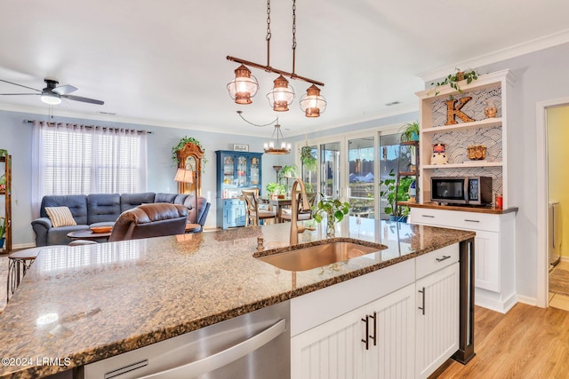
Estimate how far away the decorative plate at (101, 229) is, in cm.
408.2
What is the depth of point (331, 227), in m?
1.98
